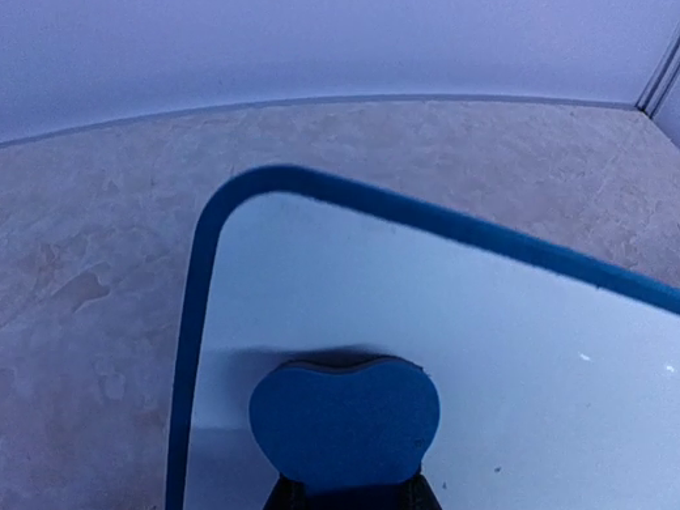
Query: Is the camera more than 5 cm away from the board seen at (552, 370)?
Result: yes
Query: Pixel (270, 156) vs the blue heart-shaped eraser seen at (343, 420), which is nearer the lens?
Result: the blue heart-shaped eraser seen at (343, 420)
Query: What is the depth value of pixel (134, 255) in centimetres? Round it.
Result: around 31 cm
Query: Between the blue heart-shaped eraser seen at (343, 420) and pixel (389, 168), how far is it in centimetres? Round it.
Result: around 34 cm
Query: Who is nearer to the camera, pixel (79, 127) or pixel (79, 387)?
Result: pixel (79, 387)
